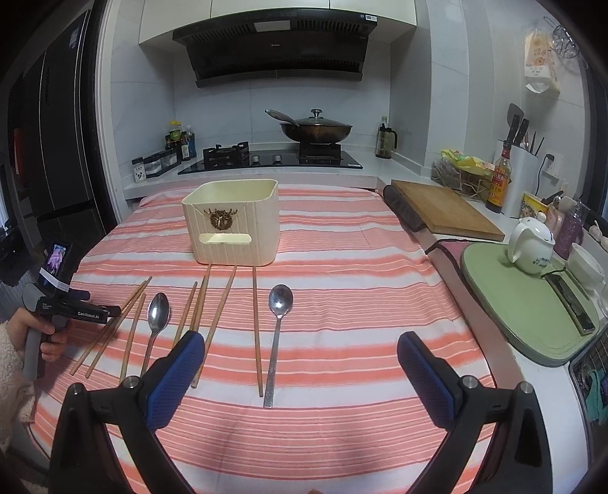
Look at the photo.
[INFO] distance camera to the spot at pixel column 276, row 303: 323 millimetres.
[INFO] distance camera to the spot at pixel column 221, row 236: 383 millimetres.
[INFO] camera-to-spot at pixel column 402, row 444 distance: 166 millimetres.
